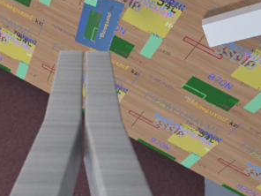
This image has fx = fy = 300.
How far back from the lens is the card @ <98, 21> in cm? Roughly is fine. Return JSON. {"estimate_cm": 41}
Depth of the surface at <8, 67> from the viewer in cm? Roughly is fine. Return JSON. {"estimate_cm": 50}
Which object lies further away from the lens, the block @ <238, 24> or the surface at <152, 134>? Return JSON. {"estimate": "surface at <152, 134>"}
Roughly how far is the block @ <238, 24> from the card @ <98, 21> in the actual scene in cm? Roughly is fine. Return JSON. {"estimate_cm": 18}
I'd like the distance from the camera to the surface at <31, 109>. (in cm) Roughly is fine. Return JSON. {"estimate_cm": 78}
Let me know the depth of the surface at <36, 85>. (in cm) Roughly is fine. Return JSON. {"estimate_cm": 52}
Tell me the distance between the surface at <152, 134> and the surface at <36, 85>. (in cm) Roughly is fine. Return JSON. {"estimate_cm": 22}
